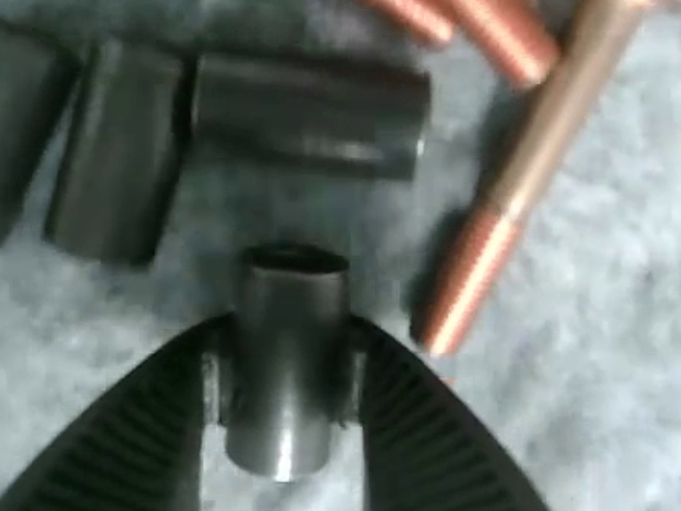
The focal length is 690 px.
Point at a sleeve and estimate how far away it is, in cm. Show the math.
Pixel: (289, 421)
Endpoints: (276, 481), (296, 246)
Size in the image = sqrt((296 - 276)**2 + (481 - 246)**2) = 236 px
Real size ~ 3.7 cm
Depth = focal length * real size / size in the image = 690 * 3.7 / 236 = 10.8 cm
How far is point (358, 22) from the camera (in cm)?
11.0
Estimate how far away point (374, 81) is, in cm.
10.0
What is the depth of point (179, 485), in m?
0.089
